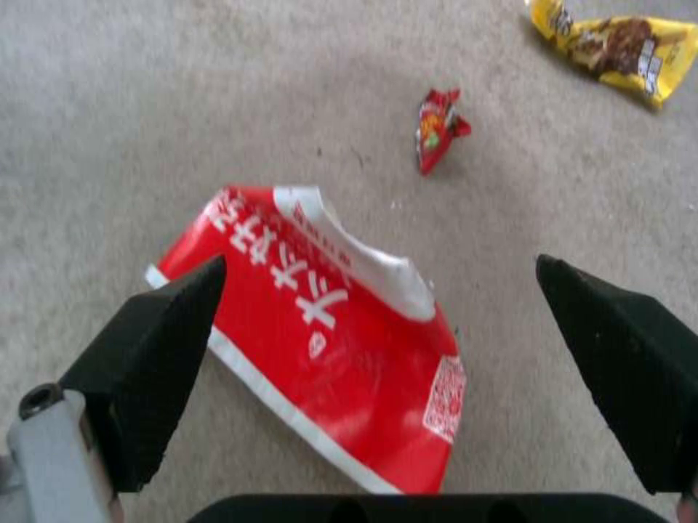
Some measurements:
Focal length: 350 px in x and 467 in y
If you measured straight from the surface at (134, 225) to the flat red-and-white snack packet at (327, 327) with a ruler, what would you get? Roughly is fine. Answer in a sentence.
The surface at (134, 225) and the flat red-and-white snack packet at (327, 327) sit about 124 mm from each other.
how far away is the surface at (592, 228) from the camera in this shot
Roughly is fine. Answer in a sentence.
The photo places the surface at (592, 228) at a depth of 311 mm.
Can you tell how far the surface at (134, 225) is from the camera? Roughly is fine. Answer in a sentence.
The distance between the camera and the surface at (134, 225) comes out to 206 mm.
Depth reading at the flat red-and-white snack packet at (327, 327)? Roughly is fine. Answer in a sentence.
Seen from the camera, the flat red-and-white snack packet at (327, 327) lies at a depth of 182 mm.
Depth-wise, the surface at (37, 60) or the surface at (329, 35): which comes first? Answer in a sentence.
Looking at the surface at (37, 60) and the surface at (329, 35), the camera sits closer to the surface at (37, 60).
